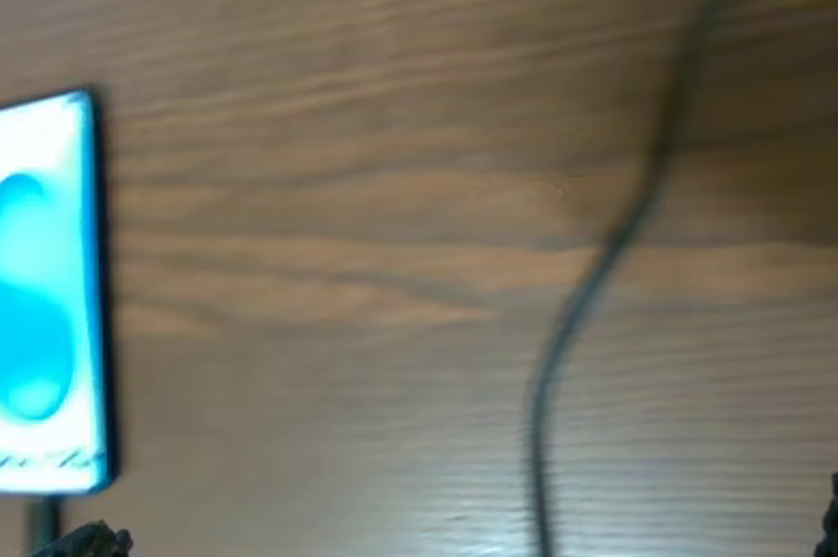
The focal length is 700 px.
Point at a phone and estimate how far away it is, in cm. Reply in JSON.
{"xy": [28, 144], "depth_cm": 27.6}
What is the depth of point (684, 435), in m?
0.204
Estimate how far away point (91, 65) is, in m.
0.279
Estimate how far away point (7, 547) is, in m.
0.285
